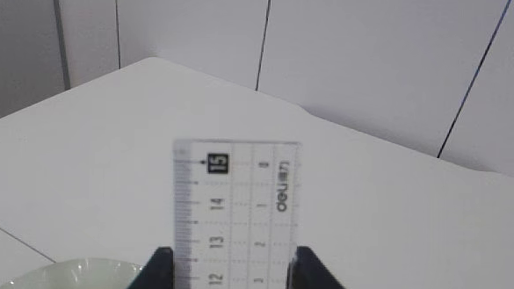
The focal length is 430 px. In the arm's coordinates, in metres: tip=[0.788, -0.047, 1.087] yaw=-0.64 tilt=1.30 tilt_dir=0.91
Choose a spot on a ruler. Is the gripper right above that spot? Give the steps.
Ruler: at (235, 187)
Spot straight below the gripper: (230, 259)
Gap right in the image ≈ 0.000 m
Gap up in the image ≈ 0.009 m
Image right, in the arm's axes = (cos(yaw), sin(yaw)) = (cos(-0.64), sin(-0.64)) = (0.802, -0.597)
Image up, in the arm's axes = (-sin(yaw), cos(yaw)) = (0.597, 0.802)
Move = gap right × image right + gap up × image up = 0.000 × (0.802, -0.597) + 0.009 × (0.597, 0.802) = (0.005, 0.007) m
New position = tip + move = (0.788, -0.047) + (0.005, 0.007) = (0.793, -0.040) m
Length of the move = √(0.005² + 0.007²) = 0.009 m
Lined up (within 0.02 m)? 0.009 < 0.02, so yes
